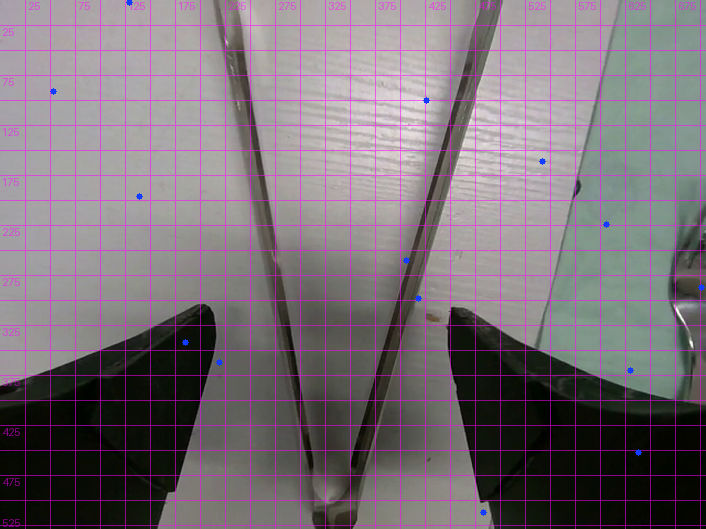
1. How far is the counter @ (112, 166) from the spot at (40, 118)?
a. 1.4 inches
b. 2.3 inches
a
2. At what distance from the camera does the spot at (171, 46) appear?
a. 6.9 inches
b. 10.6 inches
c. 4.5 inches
a
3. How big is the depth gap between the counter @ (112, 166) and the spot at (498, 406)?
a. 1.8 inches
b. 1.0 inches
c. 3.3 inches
c
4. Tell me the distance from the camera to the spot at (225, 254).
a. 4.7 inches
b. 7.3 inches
b
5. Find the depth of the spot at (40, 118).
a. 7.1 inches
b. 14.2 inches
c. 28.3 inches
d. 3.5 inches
a
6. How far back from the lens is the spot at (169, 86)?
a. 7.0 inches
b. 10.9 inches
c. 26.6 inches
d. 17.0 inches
a
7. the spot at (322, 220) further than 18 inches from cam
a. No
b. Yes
a
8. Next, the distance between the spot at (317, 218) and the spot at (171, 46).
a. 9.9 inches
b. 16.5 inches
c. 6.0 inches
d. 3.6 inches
d
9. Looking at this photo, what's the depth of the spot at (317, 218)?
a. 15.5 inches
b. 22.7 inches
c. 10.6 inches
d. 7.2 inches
d
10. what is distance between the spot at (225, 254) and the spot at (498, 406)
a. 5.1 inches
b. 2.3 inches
a
